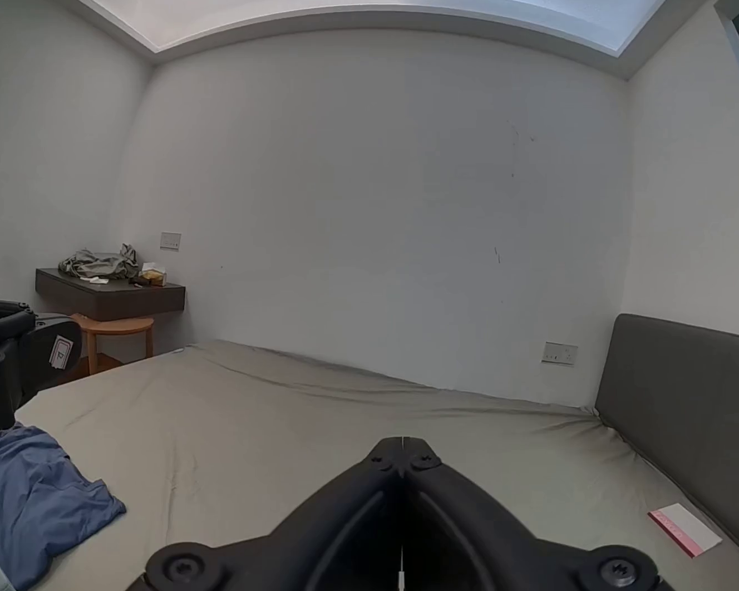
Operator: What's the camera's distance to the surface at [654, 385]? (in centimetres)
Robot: Approx. 80.3 centimetres
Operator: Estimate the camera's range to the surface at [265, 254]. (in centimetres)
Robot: Approx. 154.4 centimetres
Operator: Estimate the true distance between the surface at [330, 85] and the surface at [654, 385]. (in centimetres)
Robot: Approx. 202.8 centimetres
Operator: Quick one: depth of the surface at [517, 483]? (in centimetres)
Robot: Approx. 68.2 centimetres
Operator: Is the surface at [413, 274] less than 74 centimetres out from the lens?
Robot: No
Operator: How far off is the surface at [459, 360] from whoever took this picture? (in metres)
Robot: Approx. 1.379 metres
